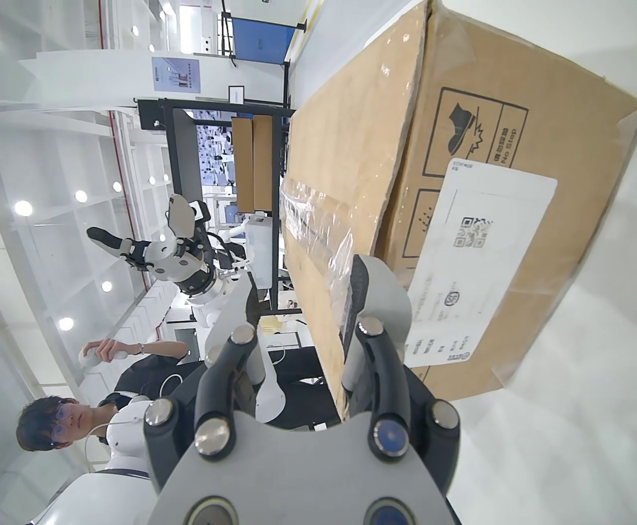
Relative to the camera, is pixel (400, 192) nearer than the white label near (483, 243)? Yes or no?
yes
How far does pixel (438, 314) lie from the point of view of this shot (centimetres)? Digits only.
14.9
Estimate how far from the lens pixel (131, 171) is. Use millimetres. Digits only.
4057
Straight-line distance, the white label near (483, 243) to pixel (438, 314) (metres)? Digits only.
0.050
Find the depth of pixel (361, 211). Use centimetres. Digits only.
13.6
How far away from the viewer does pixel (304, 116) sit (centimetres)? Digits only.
25.7
